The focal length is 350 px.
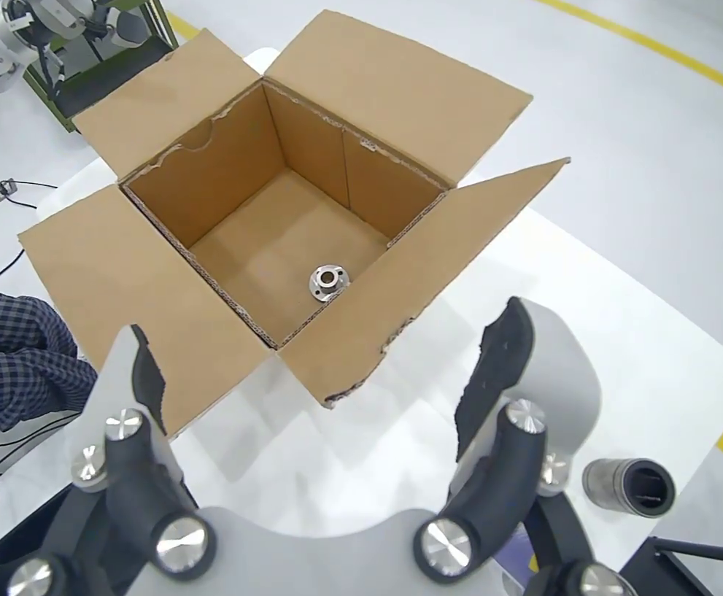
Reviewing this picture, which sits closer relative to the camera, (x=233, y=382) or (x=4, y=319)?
(x=233, y=382)

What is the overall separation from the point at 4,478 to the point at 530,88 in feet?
7.717

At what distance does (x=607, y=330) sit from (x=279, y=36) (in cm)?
230.3

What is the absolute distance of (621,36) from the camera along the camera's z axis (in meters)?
1.867

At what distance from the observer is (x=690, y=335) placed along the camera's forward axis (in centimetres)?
44.4

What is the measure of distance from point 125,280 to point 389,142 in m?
0.303

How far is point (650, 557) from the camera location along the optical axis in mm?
822

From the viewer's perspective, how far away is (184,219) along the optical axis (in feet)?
1.611

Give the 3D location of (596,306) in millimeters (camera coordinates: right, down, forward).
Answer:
(303, 13, 469)

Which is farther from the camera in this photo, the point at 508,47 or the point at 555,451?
the point at 508,47

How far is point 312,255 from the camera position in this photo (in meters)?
0.511

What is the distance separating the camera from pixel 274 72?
43.8 centimetres

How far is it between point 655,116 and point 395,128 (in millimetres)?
1855

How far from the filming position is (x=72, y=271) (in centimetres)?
31.6

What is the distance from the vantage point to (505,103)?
363mm

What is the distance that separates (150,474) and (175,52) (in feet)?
1.885

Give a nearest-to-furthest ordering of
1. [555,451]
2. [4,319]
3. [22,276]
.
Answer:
[555,451] < [4,319] < [22,276]

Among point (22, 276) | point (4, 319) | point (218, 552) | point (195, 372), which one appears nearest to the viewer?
point (218, 552)

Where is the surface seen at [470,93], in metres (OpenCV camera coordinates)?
(0.112, -0.213, 0.373)

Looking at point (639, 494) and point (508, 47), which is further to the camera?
point (508, 47)

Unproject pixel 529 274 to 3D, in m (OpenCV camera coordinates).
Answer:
(0.226, -0.030, 0.493)

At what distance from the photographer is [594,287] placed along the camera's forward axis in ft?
1.575

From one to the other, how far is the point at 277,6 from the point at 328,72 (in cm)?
241.4
